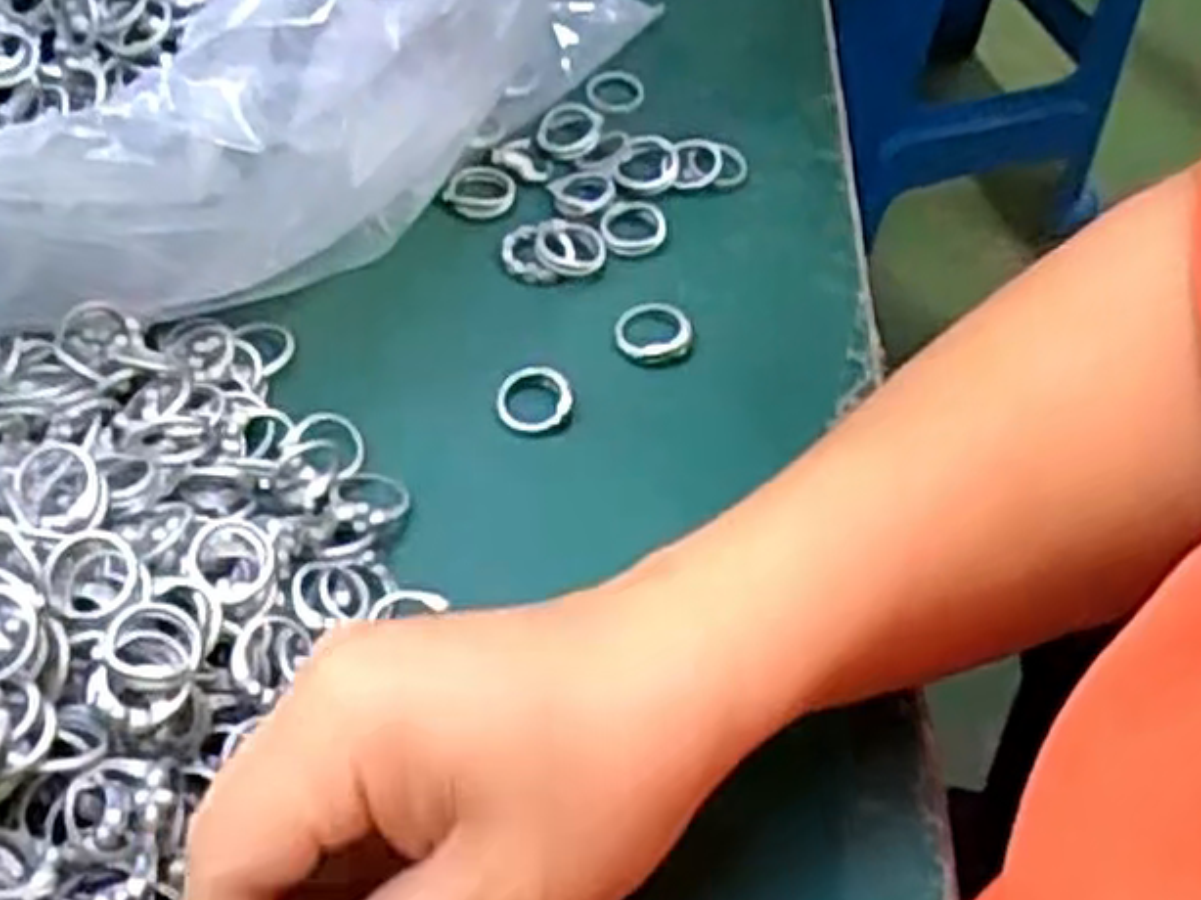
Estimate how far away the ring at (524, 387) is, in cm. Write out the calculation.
Edge pixels: (493, 401), (575, 401)
Real span ~ 2.4 cm
Apparent span = 575 - 493 = 82 px
Focal length ~ 1430 px
Distance from the camera = focal length * real span / apparent span = 1430 * 2.4 / 82 = 41.9 cm
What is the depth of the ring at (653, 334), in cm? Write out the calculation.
Edge pixels: (612, 334), (695, 334)
Real span ~ 2.5 cm
Apparent span = 695 - 612 = 83 px
Distance from the camera = focal length * real span / apparent span = 1430 * 2.5 / 83 = 43.1 cm
